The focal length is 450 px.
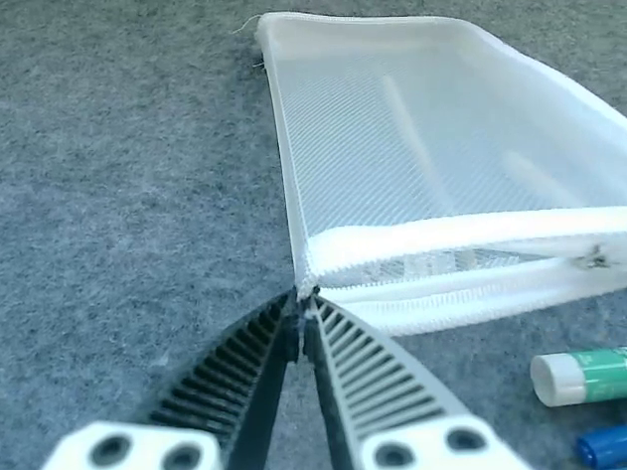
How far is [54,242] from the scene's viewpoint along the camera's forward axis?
24.4 centimetres

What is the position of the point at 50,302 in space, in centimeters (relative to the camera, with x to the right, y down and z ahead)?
(-13.2, 3.4, 22.6)

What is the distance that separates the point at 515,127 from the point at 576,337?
0.122 metres

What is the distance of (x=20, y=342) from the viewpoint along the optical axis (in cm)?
21.5

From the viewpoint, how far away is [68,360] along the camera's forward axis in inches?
8.33

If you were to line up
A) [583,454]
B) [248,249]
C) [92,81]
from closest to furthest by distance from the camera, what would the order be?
[583,454] → [248,249] → [92,81]

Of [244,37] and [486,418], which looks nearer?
[486,418]

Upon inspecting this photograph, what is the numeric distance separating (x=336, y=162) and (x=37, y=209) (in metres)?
0.172

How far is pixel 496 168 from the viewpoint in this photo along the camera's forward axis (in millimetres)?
250

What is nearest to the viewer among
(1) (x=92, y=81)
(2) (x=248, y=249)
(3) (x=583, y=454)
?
(3) (x=583, y=454)

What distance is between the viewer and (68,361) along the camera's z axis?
8.31 inches

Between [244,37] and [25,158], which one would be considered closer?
[25,158]

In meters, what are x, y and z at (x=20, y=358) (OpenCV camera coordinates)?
(-0.138, 0.058, 0.211)

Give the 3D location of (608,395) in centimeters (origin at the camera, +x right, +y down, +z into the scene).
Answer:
(13.0, 7.1, 19.7)

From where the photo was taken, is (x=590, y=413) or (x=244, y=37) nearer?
(x=590, y=413)

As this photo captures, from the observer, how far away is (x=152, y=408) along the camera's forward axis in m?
0.084

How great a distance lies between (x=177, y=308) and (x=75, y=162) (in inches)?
4.75

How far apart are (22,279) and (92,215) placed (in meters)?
0.048

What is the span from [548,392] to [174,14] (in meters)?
0.357

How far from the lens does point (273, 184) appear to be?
0.884 feet

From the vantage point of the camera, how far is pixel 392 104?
282 millimetres

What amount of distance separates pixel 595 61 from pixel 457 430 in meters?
0.343

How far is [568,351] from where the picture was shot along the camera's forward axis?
0.219m
